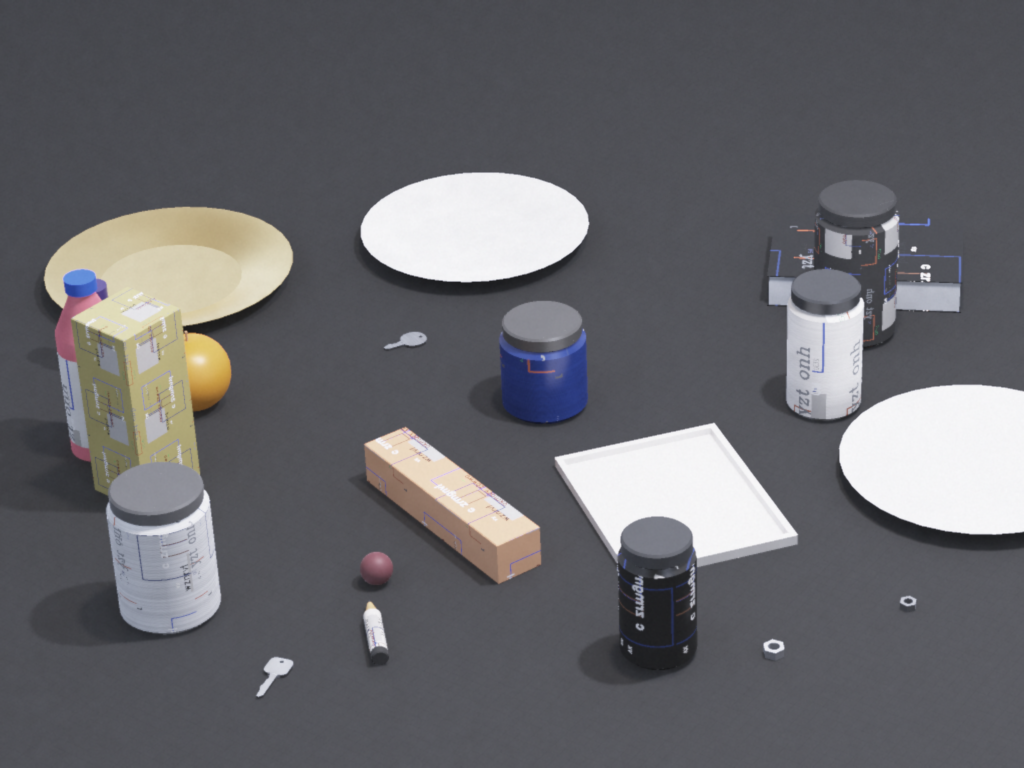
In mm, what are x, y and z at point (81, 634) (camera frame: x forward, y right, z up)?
(2405, -372, -217)

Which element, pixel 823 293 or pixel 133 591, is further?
pixel 823 293

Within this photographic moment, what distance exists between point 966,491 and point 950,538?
2.82 inches

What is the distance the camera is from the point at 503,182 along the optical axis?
305.7 centimetres

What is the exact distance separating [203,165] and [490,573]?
2.907 feet

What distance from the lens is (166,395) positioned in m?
2.53

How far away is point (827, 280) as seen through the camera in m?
2.61

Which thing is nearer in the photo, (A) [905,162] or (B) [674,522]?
(B) [674,522]

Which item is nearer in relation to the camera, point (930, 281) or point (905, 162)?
point (930, 281)

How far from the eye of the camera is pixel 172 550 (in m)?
2.35

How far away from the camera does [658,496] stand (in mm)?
2545

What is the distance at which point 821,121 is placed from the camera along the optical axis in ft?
10.47

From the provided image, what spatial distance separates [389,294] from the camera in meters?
2.89

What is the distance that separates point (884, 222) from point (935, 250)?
17.8cm

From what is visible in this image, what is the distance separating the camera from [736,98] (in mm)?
3250

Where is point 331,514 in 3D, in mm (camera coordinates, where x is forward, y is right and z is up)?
(2547, -165, -120)

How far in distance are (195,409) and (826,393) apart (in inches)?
23.87
